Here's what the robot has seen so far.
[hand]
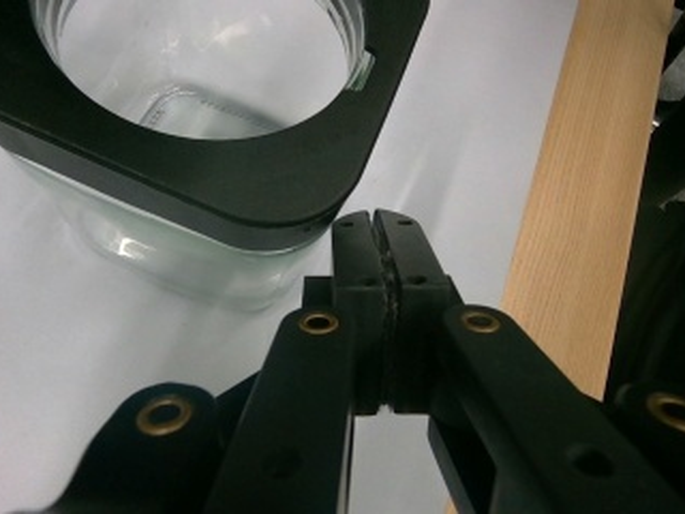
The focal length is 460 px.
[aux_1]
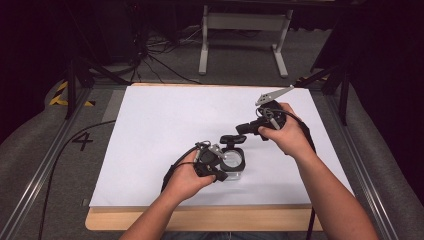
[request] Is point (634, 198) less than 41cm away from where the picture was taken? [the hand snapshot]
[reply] Yes
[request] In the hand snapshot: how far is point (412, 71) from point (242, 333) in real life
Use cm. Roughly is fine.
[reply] 13cm
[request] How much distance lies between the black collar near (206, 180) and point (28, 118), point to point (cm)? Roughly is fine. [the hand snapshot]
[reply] 3cm
